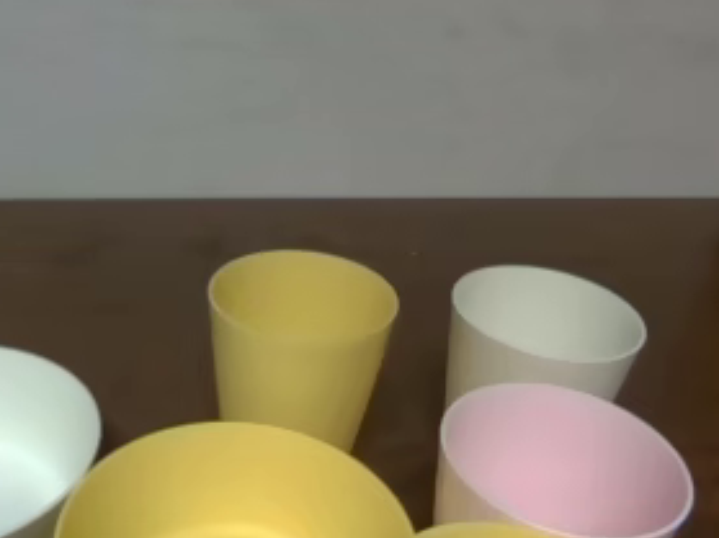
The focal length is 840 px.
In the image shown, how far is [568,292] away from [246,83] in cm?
30.9

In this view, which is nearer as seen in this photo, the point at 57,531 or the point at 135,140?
the point at 57,531

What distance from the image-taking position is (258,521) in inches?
12.90

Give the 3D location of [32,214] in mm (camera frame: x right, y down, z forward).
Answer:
(-230, -38, 565)

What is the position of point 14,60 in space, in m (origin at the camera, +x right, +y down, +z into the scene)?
(-0.232, -0.141, 0.543)

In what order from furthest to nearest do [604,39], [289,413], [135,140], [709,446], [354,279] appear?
[604,39], [135,140], [709,446], [354,279], [289,413]

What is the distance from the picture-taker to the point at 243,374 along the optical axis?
1.071 ft

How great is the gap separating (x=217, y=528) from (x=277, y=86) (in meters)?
0.36

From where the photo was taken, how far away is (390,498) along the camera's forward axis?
292 millimetres

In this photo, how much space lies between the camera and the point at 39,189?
1.924 feet

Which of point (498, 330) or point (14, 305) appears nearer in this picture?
point (498, 330)

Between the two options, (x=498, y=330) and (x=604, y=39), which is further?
(x=604, y=39)

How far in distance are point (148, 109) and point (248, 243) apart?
0.399 ft

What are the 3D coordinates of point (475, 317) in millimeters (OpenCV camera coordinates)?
(50, 22, 376)

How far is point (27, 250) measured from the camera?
51.8cm

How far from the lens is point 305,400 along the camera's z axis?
0.33m

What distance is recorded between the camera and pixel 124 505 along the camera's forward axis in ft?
0.98

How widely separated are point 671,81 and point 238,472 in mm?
521

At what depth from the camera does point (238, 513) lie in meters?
0.33

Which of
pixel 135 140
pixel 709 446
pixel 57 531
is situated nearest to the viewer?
pixel 57 531

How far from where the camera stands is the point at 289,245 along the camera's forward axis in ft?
1.89

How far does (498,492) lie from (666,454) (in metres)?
0.07
